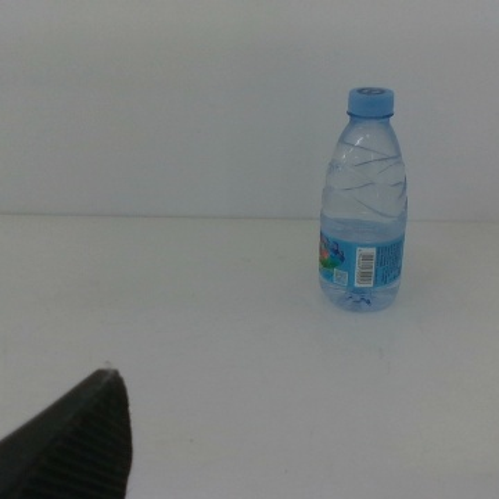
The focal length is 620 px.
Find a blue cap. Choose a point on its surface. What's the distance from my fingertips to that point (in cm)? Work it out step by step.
Where the fingertips would meet: at (317, 421), depth ≈ 11.9 cm
Blue cap: at (369, 103), depth ≈ 42.5 cm
Ahead = object depth - fingertip depth = 42.5 - 11.9 = 30.6 cm
Right of the fingertips ≈ 5.4 cm
Down from the fingertips ≈ -13.3 cm
Distance = √(ahead² + right² + down²) = √(30.6² + 5.4² + (-13.3)²) = 33.8 cm
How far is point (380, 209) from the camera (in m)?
0.446
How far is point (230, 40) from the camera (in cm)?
56.2
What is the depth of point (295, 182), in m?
0.627
